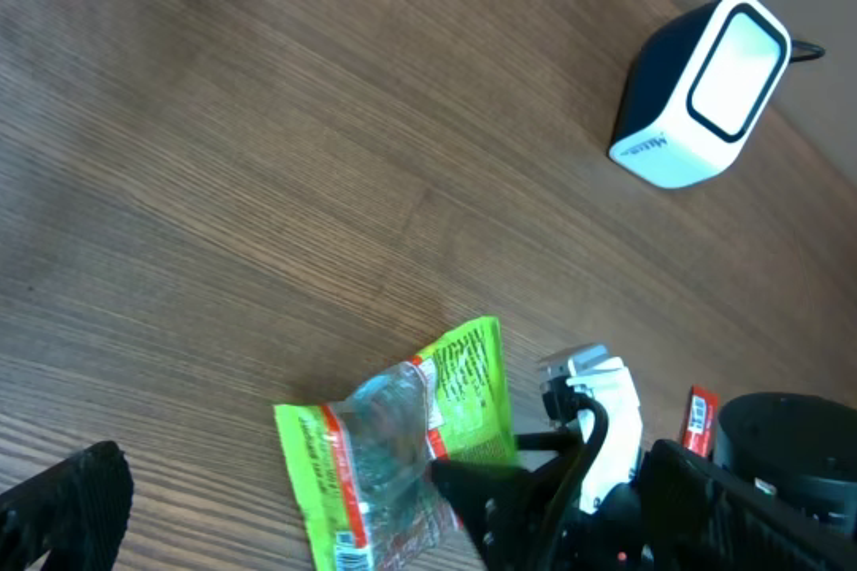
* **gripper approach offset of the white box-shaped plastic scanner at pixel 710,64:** 33 cm
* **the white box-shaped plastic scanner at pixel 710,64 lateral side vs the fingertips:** right
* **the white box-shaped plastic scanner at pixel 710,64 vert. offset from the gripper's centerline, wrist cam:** up: 5 cm
